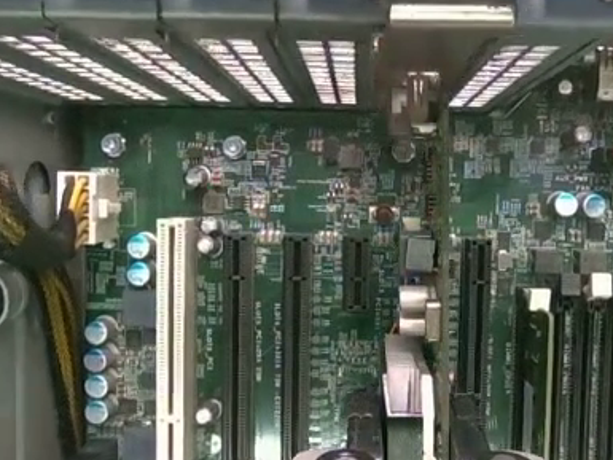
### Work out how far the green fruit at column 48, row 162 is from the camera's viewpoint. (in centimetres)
no green fruit in view

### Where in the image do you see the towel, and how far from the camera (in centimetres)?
not in the image

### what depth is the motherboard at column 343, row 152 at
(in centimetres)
21.5 cm

